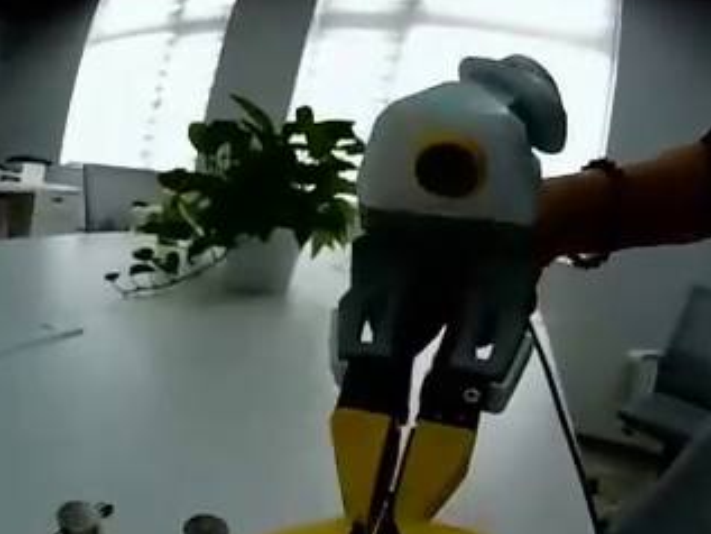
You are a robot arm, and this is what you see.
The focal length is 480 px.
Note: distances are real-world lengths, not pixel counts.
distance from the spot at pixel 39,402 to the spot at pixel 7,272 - 0.483 m.
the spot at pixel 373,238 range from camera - 0.207 m.
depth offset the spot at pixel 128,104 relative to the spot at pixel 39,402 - 3.046 m.
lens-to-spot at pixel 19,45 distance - 4.041 m.
